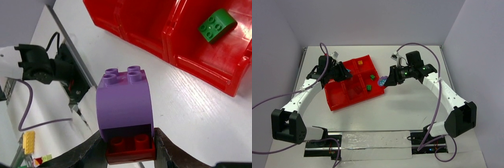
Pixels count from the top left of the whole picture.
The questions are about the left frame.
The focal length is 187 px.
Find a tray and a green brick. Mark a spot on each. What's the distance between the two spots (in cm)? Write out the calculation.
Tray: pixel (139, 23), depth ≈ 37.1 cm
Green brick: pixel (216, 25), depth ≈ 28.1 cm
Offset across the image ≈ 12.4 cm
Depth offset = 37.1 − 28.1 = 9.0 cm
Distance = √(offset across the image² + depth offset²) = √(12.4² + 9.0²) = 15.3 cm
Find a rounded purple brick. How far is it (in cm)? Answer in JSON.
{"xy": [125, 101], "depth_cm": 10.8}
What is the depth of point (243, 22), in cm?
27.6
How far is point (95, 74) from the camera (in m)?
0.504
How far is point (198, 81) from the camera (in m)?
0.325
